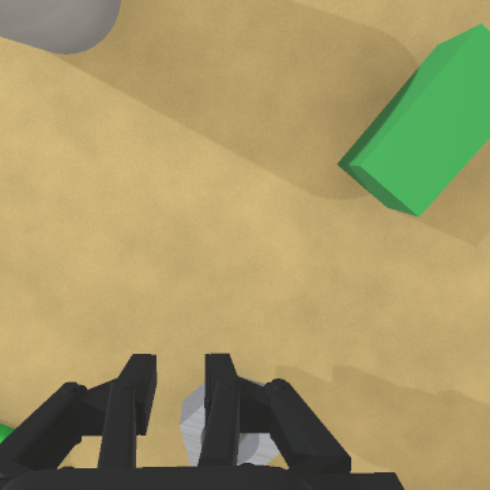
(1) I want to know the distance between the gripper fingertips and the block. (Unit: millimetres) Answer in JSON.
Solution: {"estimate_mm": 125}
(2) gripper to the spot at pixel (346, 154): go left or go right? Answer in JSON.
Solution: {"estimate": "right"}
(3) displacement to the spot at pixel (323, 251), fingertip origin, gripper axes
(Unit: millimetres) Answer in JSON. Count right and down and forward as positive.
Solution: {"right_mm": 60, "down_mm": -30, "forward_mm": 47}
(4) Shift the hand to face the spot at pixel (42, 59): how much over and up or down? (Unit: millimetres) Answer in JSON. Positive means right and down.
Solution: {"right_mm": -56, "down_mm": -109}
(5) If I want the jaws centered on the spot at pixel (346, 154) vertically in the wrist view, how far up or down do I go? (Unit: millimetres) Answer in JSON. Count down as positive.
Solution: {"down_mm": -72}
